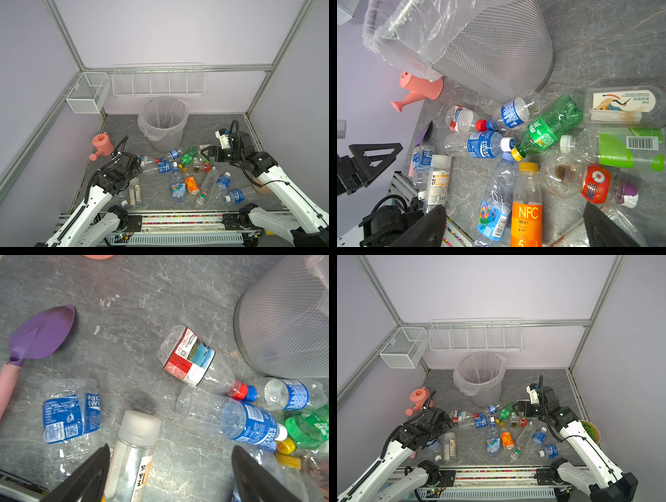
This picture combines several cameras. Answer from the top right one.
(1) Tell me if the orange NFC bottle seen at (526, 213) is further right than the fingers.
Solution: yes
(2) Identify whether the end effector should move up or down in the wrist image to point at the orange NFC bottle seen at (526, 213). Answer in a sentence.
Solution: I'd say down.
(3) Suppose you drive the end effector forward by 25 cm. Would you still come up short of the orange NFC bottle seen at (526, 213)?
Solution: no
(4) How far left or right should I steer the arm to line up with the green bottle seen at (548, 128)? Round it. Tell me briefly.
Solution: 7 cm right or so.
(5) would 40 cm of forward travel leave the gripper short of the green bottle seen at (548, 128)
Solution: no
